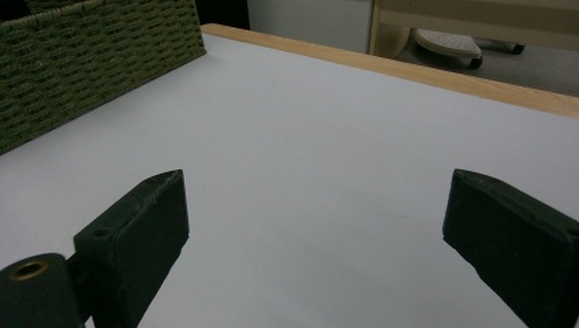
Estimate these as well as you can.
**Question:** Camera distance of the spot at pixel (560, 308)? [m] Digits only.
**Answer:** 0.063

**Question:** Which has the larger depth value, the spot at pixel (389, 246) or the spot at pixel (417, 310)?
**Answer:** spot at pixel (389, 246)

**Question:** Distance of the spot at pixel (230, 306) from the lens? [m] Digits only.
**Answer:** 0.198

**Question:** How much distance separates the camera from the spot at pixel (343, 40)? [m] Digits only.
**Answer:** 1.522

**Question:** what is distance of the spot at pixel (404, 141) to the camera
[m] Digits only.
**Answer:** 0.311

**Question:** If I'm looking through this camera, how far away is the spot at pixel (351, 120)? [m] Digits only.
**Answer:** 0.343

**Question:** So how far is the spot at pixel (404, 141) from the spot at pixel (560, 308)? [m] Digits only.
**Answer:** 0.262

